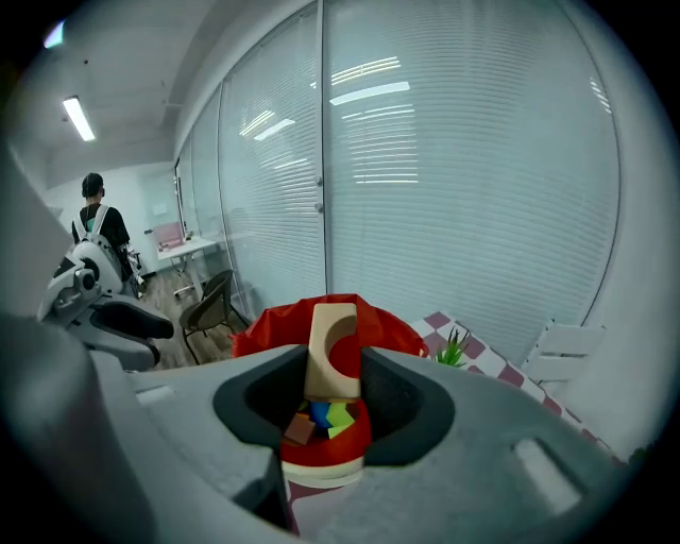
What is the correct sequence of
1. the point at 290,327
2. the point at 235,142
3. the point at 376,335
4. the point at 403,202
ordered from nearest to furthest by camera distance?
the point at 376,335 → the point at 290,327 → the point at 403,202 → the point at 235,142

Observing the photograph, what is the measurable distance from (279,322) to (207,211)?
1.812 meters

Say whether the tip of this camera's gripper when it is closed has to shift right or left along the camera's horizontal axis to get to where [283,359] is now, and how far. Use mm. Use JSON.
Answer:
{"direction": "left", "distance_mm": 22}

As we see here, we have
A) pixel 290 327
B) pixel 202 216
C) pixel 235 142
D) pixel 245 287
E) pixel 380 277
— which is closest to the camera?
pixel 290 327

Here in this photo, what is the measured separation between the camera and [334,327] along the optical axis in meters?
0.104

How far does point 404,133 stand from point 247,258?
46.43 inches

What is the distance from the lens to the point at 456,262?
444 mm

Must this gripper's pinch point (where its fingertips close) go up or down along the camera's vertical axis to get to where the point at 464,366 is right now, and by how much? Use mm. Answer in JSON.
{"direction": "down", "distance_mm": 177}

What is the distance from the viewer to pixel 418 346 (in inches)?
5.09

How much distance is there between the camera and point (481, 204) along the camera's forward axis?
0.351 m

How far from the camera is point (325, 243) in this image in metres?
0.676

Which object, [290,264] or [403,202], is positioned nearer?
[403,202]

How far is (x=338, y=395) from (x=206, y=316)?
117.9 centimetres

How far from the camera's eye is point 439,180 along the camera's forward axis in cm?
39.7

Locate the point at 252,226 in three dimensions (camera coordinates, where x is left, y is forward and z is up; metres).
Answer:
(0.547, 0.935, 0.268)

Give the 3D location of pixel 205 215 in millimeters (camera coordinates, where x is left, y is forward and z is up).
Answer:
(1411, 1376, 572)

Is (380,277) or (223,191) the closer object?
(380,277)

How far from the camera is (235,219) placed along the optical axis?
103.2 cm

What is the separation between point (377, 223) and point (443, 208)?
0.223 meters

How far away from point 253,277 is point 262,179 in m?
0.712

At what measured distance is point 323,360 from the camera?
94 mm

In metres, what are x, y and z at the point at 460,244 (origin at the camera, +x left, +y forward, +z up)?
(-0.377, 0.421, 0.074)

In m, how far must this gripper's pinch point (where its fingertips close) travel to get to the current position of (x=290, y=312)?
0.101

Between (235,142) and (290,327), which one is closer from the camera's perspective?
(290,327)

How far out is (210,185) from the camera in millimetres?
1138

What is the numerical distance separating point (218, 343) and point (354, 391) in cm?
161.8

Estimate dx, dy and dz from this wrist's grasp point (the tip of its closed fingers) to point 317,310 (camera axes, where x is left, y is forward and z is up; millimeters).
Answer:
(8, 3, 24)
